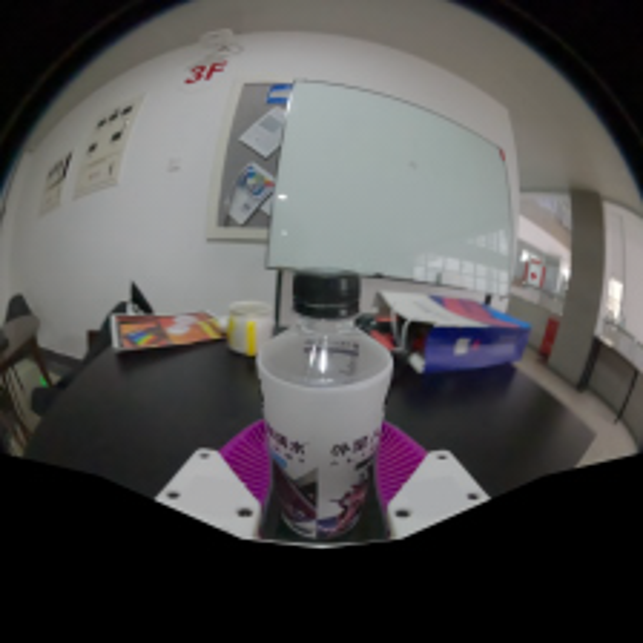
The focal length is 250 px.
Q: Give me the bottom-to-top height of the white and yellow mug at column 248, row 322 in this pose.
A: 3.1 inches
